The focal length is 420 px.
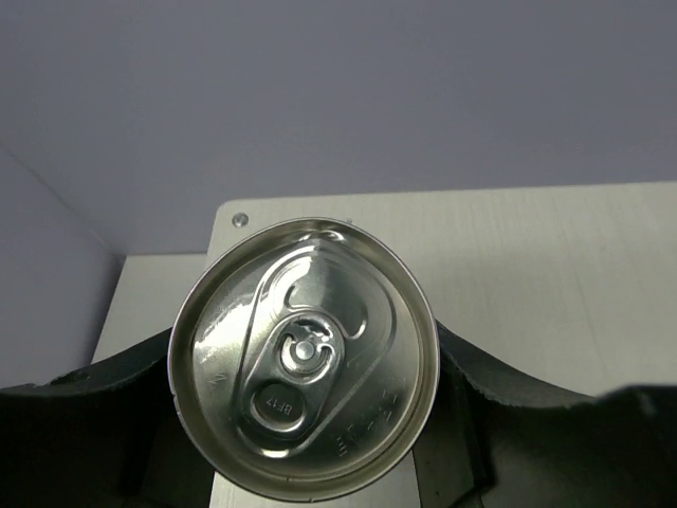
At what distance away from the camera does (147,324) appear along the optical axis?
65.2cm

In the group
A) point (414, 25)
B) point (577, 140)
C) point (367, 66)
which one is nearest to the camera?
point (414, 25)

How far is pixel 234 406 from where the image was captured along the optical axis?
8.1cm

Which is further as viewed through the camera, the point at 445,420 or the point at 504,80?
the point at 504,80

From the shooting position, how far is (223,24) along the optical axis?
368 millimetres

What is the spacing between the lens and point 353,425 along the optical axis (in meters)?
0.081

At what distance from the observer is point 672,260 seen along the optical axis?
0.817 ft

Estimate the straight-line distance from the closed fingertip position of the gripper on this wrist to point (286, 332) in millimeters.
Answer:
64

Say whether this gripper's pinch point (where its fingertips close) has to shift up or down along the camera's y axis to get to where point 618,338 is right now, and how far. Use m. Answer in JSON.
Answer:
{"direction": "down", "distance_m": 0.028}

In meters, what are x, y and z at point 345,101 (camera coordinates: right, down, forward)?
(0.009, -0.165, 0.437)

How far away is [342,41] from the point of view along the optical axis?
0.380 metres

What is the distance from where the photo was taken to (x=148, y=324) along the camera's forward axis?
2.139 feet

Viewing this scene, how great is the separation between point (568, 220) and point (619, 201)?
0.039m

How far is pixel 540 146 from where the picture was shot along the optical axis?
1.597 ft

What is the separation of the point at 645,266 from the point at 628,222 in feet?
0.105

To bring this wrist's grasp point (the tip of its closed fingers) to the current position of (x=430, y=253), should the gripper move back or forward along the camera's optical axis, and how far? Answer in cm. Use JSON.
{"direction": "forward", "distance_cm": 11.9}

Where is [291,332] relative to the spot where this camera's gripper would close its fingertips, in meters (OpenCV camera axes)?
(-0.003, -0.002, -0.064)

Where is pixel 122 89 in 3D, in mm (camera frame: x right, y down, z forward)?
(-226, -176, 431)

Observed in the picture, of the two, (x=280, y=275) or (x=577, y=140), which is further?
(x=577, y=140)

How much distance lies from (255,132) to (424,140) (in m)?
0.197

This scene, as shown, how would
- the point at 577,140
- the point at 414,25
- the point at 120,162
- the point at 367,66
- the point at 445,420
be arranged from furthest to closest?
the point at 120,162, the point at 577,140, the point at 367,66, the point at 414,25, the point at 445,420

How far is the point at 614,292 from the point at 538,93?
26.5 cm

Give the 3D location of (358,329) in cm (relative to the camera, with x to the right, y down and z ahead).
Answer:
(0.4, 1.5, 8.7)

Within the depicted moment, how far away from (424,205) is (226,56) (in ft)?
0.830

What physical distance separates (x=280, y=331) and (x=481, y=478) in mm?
44

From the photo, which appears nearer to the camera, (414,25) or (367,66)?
(414,25)

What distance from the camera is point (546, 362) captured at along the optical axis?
0.227 m
